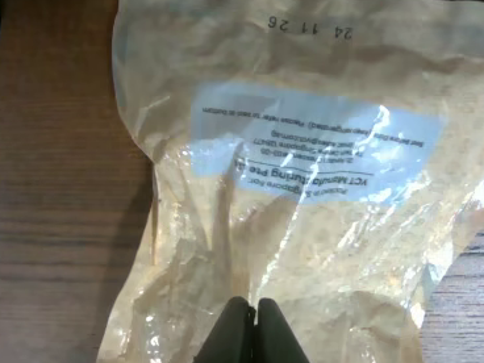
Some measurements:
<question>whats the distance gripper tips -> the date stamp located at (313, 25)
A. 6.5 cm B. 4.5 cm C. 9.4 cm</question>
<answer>C. 9.4 cm</answer>
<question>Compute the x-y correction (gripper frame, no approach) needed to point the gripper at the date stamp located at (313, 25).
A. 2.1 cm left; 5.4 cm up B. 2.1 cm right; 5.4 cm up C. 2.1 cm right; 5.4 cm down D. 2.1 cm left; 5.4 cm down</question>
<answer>B. 2.1 cm right; 5.4 cm up</answer>
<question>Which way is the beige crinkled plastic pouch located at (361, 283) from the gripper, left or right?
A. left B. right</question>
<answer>B. right</answer>
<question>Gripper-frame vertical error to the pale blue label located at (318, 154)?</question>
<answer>1.6 cm up.</answer>
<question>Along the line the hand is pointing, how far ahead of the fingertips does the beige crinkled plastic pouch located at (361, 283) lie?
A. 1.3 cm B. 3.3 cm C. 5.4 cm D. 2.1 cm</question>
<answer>C. 5.4 cm</answer>
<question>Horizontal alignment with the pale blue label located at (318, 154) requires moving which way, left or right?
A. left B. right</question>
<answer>B. right</answer>
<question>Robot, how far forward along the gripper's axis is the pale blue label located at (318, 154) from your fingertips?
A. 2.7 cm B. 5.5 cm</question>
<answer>B. 5.5 cm</answer>
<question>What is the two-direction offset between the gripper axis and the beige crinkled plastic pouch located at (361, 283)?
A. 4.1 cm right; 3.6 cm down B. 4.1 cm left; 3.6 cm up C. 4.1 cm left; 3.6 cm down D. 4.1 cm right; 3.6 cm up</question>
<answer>A. 4.1 cm right; 3.6 cm down</answer>
